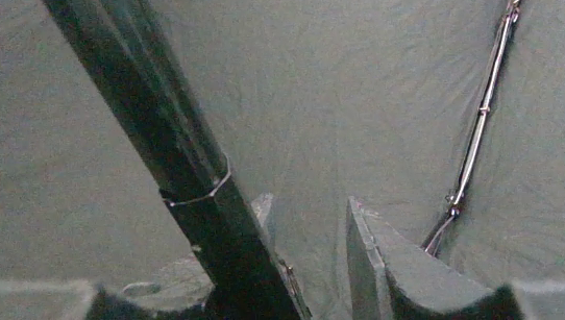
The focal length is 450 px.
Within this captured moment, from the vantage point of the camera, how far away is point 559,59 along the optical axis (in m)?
0.299

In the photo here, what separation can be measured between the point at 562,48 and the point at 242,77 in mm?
237

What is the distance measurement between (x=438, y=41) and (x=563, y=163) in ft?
0.404

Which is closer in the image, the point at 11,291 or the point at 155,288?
the point at 11,291

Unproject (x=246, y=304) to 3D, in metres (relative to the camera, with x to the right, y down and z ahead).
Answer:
(-0.006, 0.025, 0.078)

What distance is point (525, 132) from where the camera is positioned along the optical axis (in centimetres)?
29.9

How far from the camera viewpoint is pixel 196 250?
7.2 cm

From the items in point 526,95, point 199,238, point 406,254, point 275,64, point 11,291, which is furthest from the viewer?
point 275,64

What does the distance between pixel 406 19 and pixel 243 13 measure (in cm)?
13.1

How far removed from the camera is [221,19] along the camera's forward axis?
14.83 inches

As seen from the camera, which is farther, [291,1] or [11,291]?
[291,1]

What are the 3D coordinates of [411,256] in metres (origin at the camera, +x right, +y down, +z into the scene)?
(0.027, 0.020, 0.093)

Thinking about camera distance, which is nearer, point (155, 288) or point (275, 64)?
point (155, 288)

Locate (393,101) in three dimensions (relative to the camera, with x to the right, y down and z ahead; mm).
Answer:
(83, -43, 330)

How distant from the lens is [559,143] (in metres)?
0.288

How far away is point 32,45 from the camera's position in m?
0.443

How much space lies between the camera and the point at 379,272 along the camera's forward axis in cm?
8.4

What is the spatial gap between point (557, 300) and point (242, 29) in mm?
362

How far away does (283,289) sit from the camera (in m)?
0.081

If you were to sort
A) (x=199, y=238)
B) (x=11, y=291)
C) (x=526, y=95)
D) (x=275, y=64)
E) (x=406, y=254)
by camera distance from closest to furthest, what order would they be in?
1. (x=11, y=291)
2. (x=199, y=238)
3. (x=406, y=254)
4. (x=526, y=95)
5. (x=275, y=64)

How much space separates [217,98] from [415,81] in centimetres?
15.5

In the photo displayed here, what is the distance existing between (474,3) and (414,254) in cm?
28.8

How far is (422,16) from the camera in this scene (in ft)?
1.093
